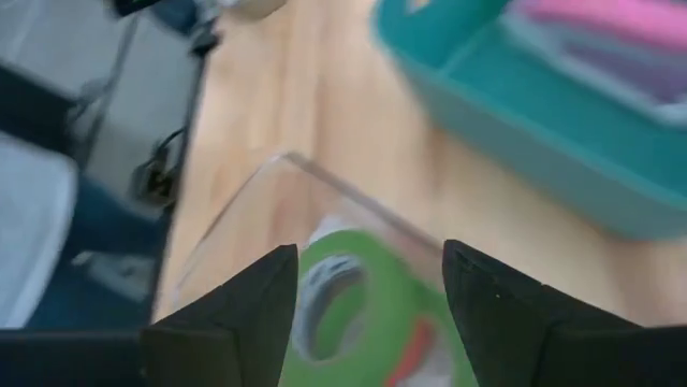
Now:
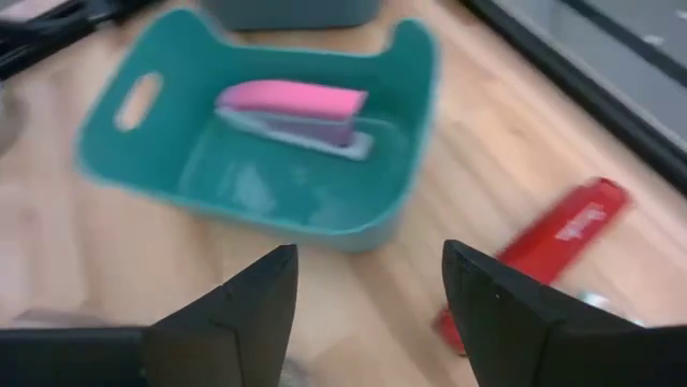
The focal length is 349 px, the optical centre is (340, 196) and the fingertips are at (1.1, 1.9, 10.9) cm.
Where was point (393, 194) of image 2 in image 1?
out of view
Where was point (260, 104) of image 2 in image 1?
[582, 17]
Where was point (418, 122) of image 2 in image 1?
out of view
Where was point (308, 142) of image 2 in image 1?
[608, 84]
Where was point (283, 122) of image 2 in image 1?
[595, 48]
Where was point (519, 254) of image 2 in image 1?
out of view
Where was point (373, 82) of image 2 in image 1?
out of view
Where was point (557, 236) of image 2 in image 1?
out of view
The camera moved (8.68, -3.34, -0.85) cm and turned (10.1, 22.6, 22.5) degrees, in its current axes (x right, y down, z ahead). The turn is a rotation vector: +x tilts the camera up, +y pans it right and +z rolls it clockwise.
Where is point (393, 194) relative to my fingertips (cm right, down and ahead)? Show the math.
Same point in image 1: out of view, so can't triangulate
Depth by eye: about 33.4 cm
Right of the camera = (x - centre x) * depth / focal length = (393 - 340) * 33.4 / 349 = 5.1 cm
Down from the camera = (y - centre y) * depth / focal length = (194 - 196) * 33.4 / 349 = -0.2 cm
Offset = (right, down, depth) - fingertips = (5.1, -0.2, 33.4) - (1.1, 1.9, 10.9) = (4.0, -2.1, 22.5) cm
Between the fingers? no
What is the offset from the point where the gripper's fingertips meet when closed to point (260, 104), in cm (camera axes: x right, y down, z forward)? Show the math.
Same point in image 1: (582, 17)
Lens distortion: small
Corrected for the turn = (582, 17) rotated by (-10.1, -22.6, -22.5) degrees = (352, 67)
Shift in x = 352 - 260 = 92 px
Pixels from centre = 352 - 340 = 12 px
Depth = (focal length * move right - pixels from centre * move ahead) / shift = (349 * 8.68 - 12 * (-0.85)) / 92 = (3029.32 - (-10.2)) / 92 = 3039.52 / 92 = 33.0 cm
Right of the camera = (x - centre x) * depth / focal length = (260 - 340) * 33.0 / 349 = -7.6 cm
Down from the camera = (y - centre y) * depth / focal length = (104 - 196) * 33.0 / 349 = -8.7 cm
Offset = (right, down, depth) - fingertips = (-7.6, -8.7, 33.0) - (1.1, 1.9, 10.9) = (-8.7, -10.6, 22.1) cm
Between the fingers? no
